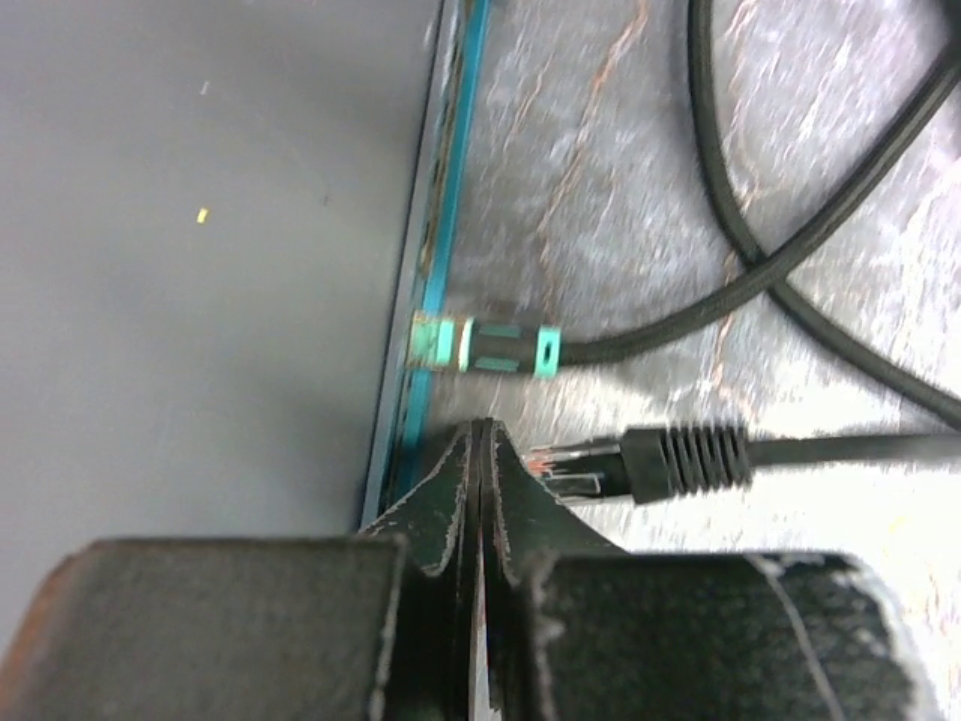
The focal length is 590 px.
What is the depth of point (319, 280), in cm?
16.0
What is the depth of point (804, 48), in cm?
15.9
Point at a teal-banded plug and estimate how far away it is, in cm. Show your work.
Pixel: (445, 341)
Endpoints: (483, 370), (486, 322)
Apparent size = √((486 - 483)² + (370 - 322)²) = 48 px
Physical size ≈ 1.2 cm
Distance from the camera = focal length × physical size / apparent size = 590 × 1.2 / 48 = 14.8 cm
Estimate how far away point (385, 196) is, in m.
0.160
